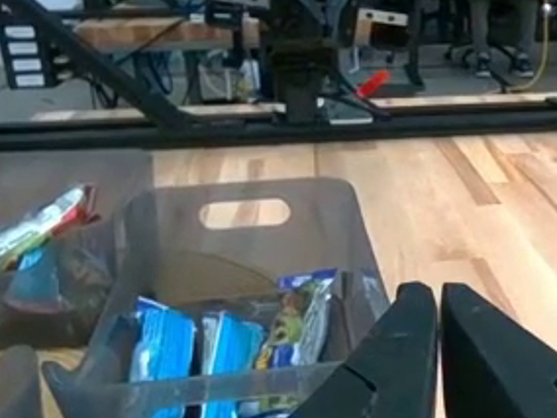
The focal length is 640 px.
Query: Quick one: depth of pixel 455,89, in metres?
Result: 3.94
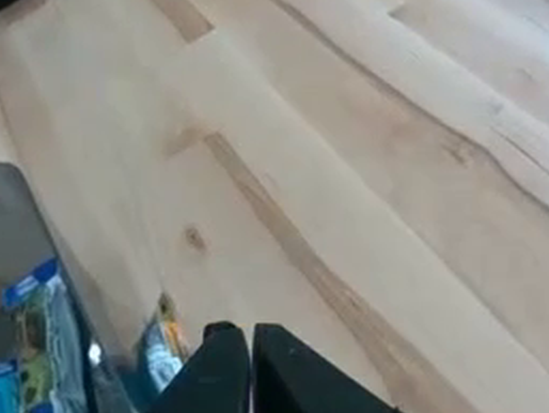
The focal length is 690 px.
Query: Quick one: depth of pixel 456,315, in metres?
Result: 0.31
